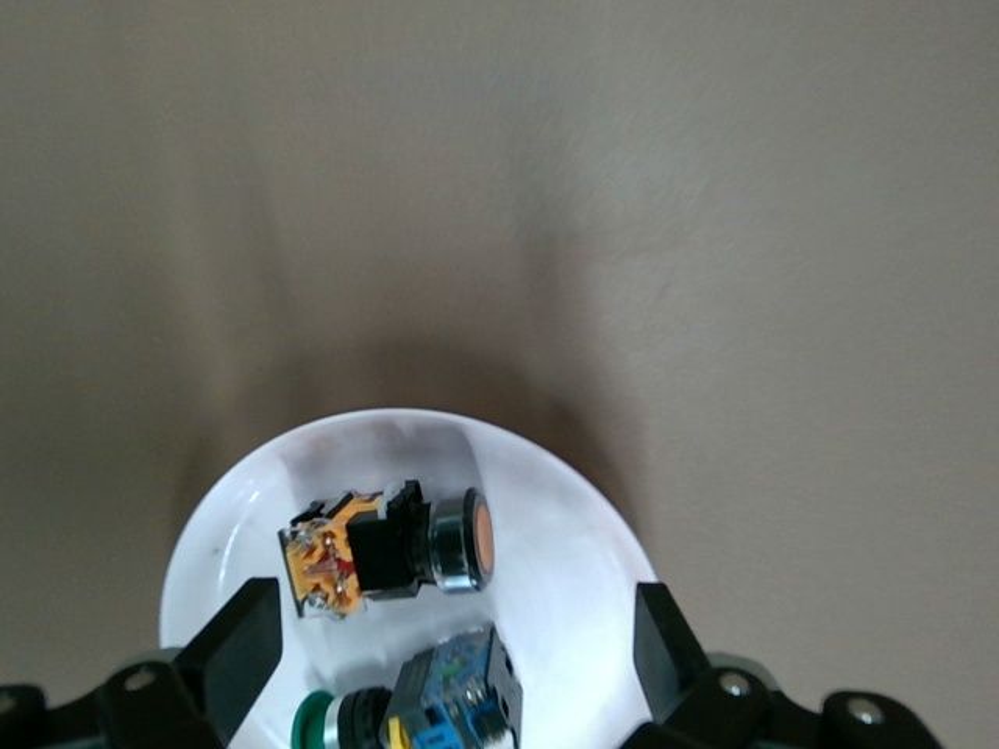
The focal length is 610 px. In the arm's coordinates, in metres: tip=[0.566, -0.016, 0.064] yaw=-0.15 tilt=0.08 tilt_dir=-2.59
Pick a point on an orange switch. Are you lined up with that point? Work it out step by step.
Orange switch: at (392, 551)
Going straight down, the gripper lands at: (474, 546)
Offset right in the image ~ -0.027 m
Offset up in the image ~ -0.002 m
Image right, in the arm's axes = (cos(yaw), sin(yaw)) = (cos(-0.15), sin(-0.15)) = (0.989, -0.149)
Image up, in the arm's axes = (-sin(yaw), cos(yaw)) = (0.149, 0.989)
Move = offset right * image right + offset up * image up = -0.027 * (0.989, -0.149) + (-0.002) * (0.149, 0.989) = (-0.027, 0.002) m
New position = tip + move = (0.566, -0.016) + (-0.027, 0.002) = (0.539, -0.014) m
Distance to move = sqrt((-0.027)**2 + 0.002**2) = 0.027 m
Lined up (within 0.02 m)? 0.027 >= 0.02, so no
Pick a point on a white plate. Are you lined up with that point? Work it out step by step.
White plate: at (578, 546)
Going straight down, the gripper lands at: (474, 546)
Offset right in the image ~ 0.035 m
Offset up in the image ~ -0.012 m
Image right, in the arm's axes = (cos(yaw), sin(yaw)) = (cos(-0.15), sin(-0.15)) = (0.989, -0.149)
Image up, in the arm's axes = (-sin(yaw), cos(yaw)) = (0.149, 0.989)
Move = offset right * image right + offset up * image up = 0.035 * (0.989, -0.149) + (-0.012) * (0.149, 0.989) = (0.033, -0.017) m
New position = tip + move = (0.566, -0.016) + (0.033, -0.017) = (0.599, -0.033) m
Distance to move = sqrt(0.033**2 + (-0.017)**2) = 0.037 m
Lined up (within 0.02 m)? 0.037 >= 0.02, so no
